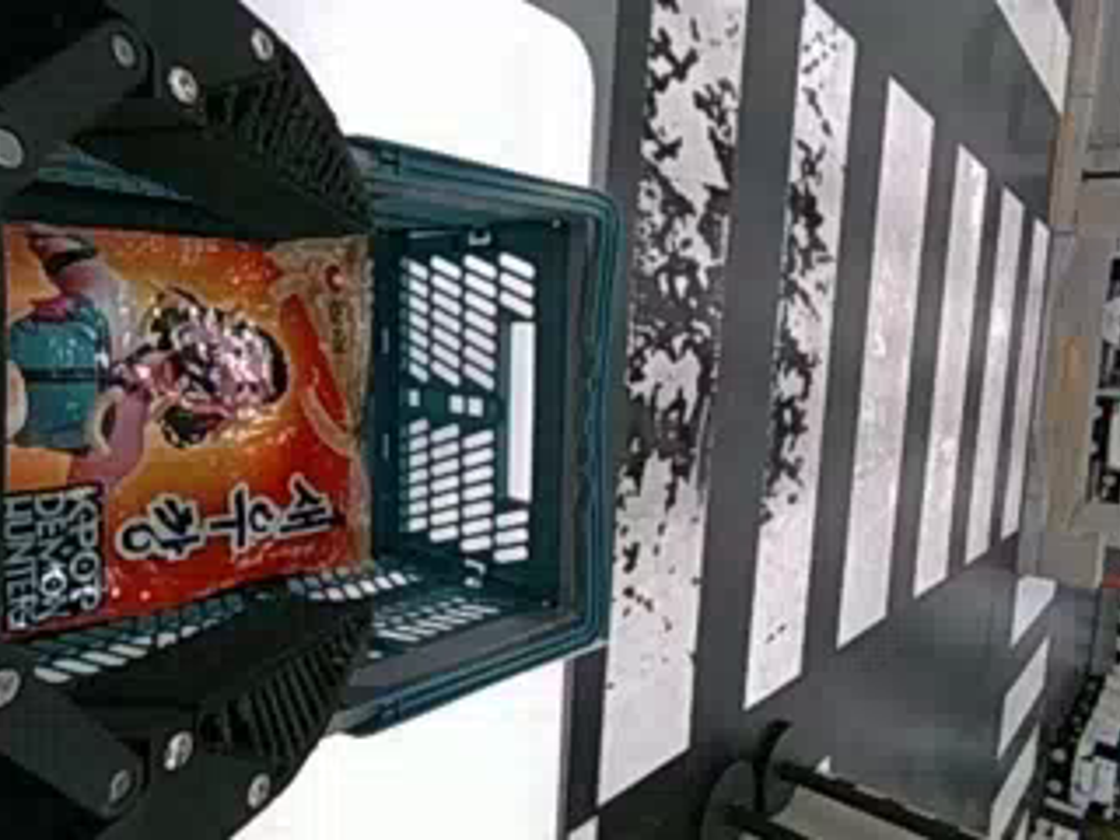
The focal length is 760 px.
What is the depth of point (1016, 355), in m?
5.049
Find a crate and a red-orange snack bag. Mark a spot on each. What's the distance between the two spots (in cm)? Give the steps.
Crate: pixel (484, 582), depth ~ 39.5 cm
Red-orange snack bag: pixel (190, 341), depth ~ 30.6 cm
Difference across the image ~ 15.5 cm
Depth difference = 39.5 - 30.6 = 8.9 cm
Total distance = sqrt(difference across the image**2 + depth difference**2) = sqrt(15.5**2 + 8.9**2) = 17.9 cm
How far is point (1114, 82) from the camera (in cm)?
630.7
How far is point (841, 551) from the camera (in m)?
2.991
